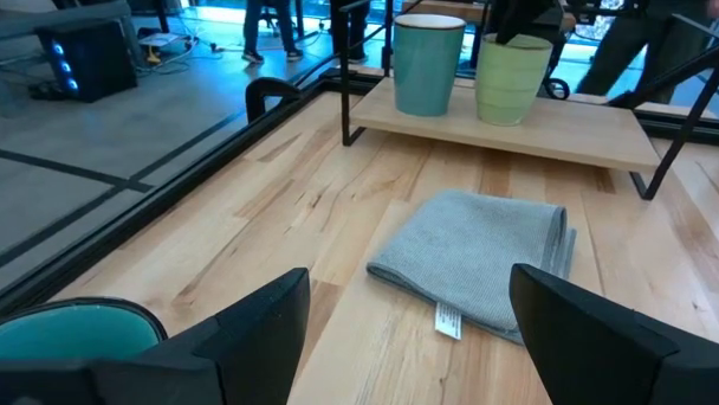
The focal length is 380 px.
Prompt: State the gripper-frame displacement from the fingertips to the teal-blue mug located at column 428, row 38. Report lengths in cm. Roughly is fine. Write numbers in words.
Response: Six centimetres to the right; ten centimetres up; forty-two centimetres forward

Prompt: Would moving the gripper 40 centimetres in its pointing direction leave it still before the grey-blue cloth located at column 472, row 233?
Response: No

Prompt: Does the grey-blue cloth lie left or right of the jaws?
Response: Right

